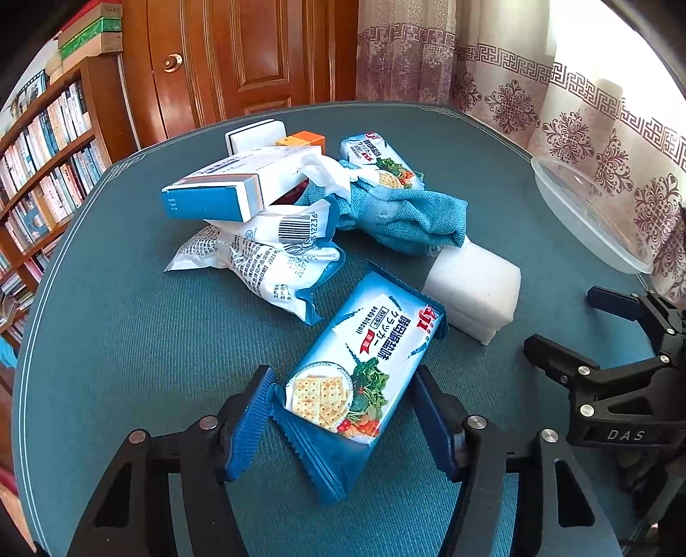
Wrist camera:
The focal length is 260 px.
The camera is separated from the blue cloth at pixel x=407, y=214 by fourteen centimetres.
The white sponge block at pixel x=472, y=296 and the blue-and-white carton at pixel x=232, y=189 are thirteen centimetres apart.
Relative to the camera, pixel x=282, y=235 sits at a depth of twelve centimetres.
The camera is separated from the crumpled white wrapper at pixel x=266, y=257 by twelve centimetres.
In this image, the depth of the blue-and-white carton at pixel x=232, y=189 is roughly eleven centimetres.
